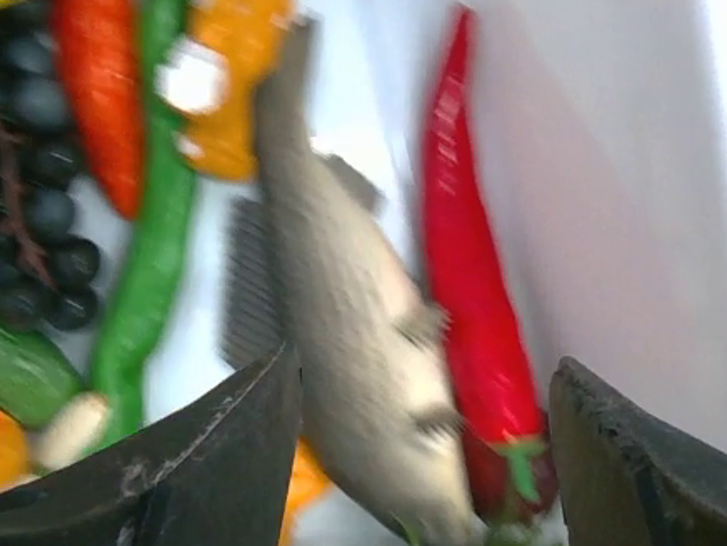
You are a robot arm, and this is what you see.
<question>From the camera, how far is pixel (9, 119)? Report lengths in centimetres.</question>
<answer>24.1 centimetres</answer>
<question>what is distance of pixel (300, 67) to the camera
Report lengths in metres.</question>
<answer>0.266 metres</answer>
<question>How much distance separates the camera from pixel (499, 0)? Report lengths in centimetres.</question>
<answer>24.0 centimetres</answer>
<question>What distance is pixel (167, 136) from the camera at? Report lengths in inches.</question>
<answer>10.1 inches</answer>
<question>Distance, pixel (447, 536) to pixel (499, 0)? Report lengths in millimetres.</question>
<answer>188 millimetres</answer>
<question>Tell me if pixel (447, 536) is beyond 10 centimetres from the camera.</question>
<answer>yes</answer>
